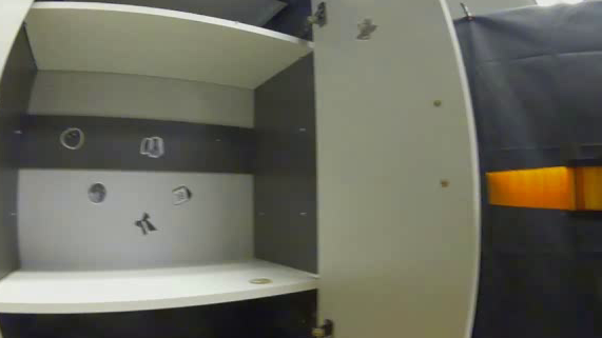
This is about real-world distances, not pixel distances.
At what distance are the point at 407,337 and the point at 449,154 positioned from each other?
0.809ft

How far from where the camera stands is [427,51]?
0.361 metres

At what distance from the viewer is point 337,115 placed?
0.495 m

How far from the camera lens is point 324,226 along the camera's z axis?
0.501 meters

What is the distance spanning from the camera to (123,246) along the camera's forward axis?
584 millimetres

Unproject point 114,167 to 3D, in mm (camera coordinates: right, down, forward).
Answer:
(-367, -11, 595)

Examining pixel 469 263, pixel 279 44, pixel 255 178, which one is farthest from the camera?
pixel 255 178

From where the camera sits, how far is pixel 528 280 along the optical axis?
2.948 feet

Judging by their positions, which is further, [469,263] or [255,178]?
[255,178]

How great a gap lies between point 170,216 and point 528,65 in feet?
4.070

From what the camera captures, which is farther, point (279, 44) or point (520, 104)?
point (520, 104)

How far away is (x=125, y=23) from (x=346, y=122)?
0.394m

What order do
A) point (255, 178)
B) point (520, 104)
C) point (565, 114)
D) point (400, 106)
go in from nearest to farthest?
1. point (400, 106)
2. point (255, 178)
3. point (565, 114)
4. point (520, 104)

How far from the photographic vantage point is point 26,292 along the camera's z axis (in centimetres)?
29.6

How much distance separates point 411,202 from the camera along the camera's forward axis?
370 mm

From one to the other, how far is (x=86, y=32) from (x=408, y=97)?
1.678 ft

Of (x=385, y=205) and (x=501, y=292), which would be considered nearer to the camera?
(x=385, y=205)

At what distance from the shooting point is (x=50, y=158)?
524mm

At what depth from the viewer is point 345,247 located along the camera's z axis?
17.91 inches

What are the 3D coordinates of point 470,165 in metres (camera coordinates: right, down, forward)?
(0.171, -0.008, 0.311)

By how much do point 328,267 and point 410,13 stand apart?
0.426 metres

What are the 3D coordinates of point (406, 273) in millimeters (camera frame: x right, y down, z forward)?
(124, 135, 361)

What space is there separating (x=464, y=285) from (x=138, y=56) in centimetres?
66.4
